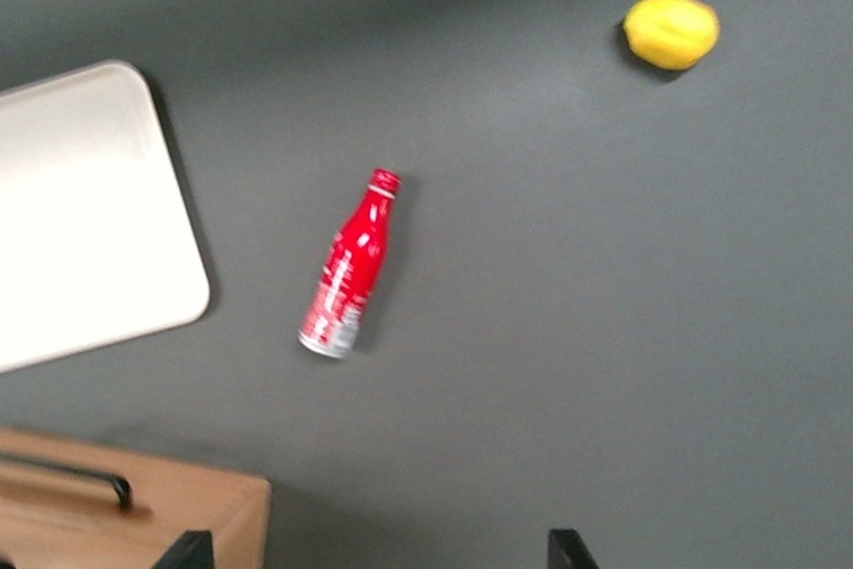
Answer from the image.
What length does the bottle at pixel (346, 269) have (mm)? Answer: 186 mm
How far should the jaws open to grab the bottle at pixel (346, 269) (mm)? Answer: 50 mm
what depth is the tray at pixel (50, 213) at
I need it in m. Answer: 0.580 m
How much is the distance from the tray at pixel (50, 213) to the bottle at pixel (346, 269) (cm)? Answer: 32.0 cm
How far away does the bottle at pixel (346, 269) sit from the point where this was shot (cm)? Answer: 53.8 cm
